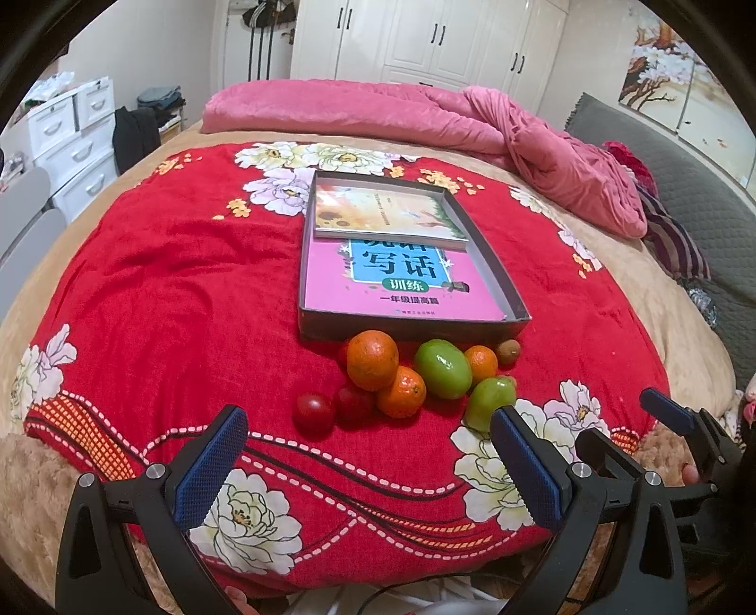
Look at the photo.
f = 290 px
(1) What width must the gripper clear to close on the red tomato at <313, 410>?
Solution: Maybe 2.9 centimetres.
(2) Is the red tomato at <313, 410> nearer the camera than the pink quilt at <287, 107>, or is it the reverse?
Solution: The nearer one is the red tomato.
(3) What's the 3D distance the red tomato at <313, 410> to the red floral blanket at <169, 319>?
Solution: Best guess: 16.4 centimetres.
